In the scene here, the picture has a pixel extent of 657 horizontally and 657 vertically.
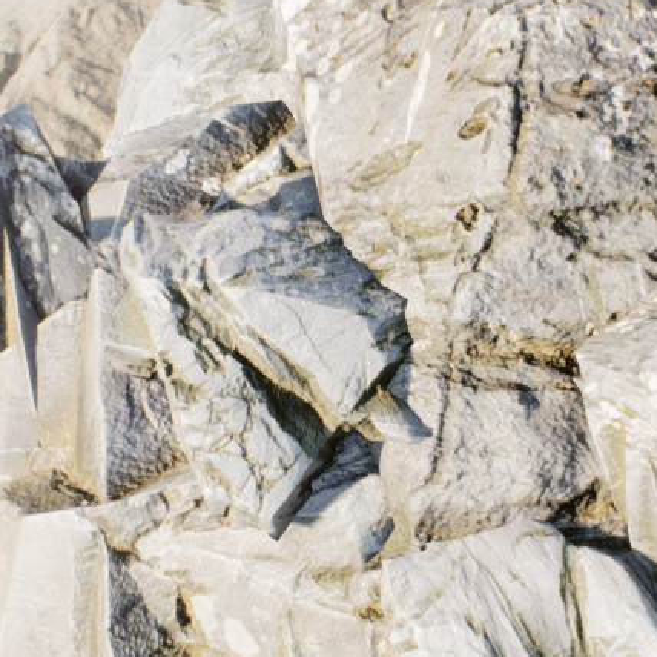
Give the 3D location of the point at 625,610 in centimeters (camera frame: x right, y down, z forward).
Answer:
(419, 399, 684)

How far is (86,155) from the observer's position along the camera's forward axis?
20405mm

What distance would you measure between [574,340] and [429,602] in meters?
4.80

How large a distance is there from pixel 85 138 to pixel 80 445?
1572 centimetres

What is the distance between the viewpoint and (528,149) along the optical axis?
805 centimetres

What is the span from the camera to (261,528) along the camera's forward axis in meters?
9.02

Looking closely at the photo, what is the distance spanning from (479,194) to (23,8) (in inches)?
1556

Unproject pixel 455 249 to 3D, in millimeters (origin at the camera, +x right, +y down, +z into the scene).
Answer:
(2094, -1293, 8258)

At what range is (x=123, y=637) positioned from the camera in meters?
9.47

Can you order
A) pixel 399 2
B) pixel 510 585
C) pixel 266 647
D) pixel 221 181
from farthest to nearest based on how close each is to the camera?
1. pixel 221 181
2. pixel 399 2
3. pixel 266 647
4. pixel 510 585

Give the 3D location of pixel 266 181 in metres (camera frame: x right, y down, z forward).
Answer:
(-1.31, -3.05, 10.44)

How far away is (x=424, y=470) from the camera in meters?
8.01

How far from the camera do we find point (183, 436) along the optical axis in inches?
360

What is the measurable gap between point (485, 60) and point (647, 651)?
9.17m

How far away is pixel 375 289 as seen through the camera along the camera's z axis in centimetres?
873

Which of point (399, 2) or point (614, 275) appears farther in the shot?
point (399, 2)

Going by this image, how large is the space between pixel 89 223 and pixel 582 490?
11.3 m

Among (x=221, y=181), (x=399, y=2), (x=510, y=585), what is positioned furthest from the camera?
(x=221, y=181)

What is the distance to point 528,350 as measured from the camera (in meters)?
8.04

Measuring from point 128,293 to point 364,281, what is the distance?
4959 mm

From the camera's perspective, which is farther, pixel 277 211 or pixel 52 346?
pixel 52 346

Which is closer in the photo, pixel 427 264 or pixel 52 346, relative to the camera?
pixel 427 264

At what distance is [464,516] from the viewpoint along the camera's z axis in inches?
312
